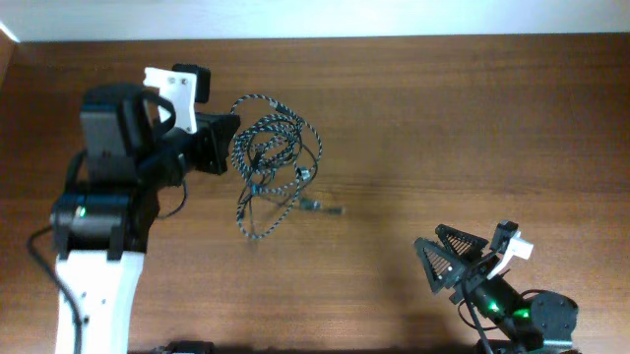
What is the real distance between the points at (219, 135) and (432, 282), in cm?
36.4
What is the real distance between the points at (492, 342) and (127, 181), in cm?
58.6
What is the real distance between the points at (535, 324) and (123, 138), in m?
0.522
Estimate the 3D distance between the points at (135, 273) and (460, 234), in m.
0.502
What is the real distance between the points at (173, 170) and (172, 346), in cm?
33.5
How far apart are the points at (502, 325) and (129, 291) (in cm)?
50.0
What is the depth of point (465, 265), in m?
0.613
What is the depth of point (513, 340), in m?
0.635
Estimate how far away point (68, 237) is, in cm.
40.8
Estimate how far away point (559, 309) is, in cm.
56.1
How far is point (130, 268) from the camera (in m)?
0.420
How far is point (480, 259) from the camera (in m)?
0.654
